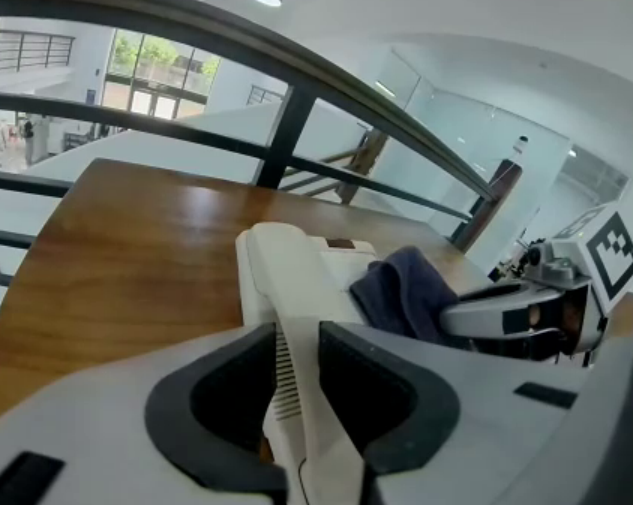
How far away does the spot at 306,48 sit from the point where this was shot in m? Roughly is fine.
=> Depth: 0.33 meters.
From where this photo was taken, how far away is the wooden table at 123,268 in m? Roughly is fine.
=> The depth is 0.18 meters.
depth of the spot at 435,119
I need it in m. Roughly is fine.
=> Maybe 4.44 meters.
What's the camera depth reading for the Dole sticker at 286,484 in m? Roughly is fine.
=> I can't spot any Dole sticker.
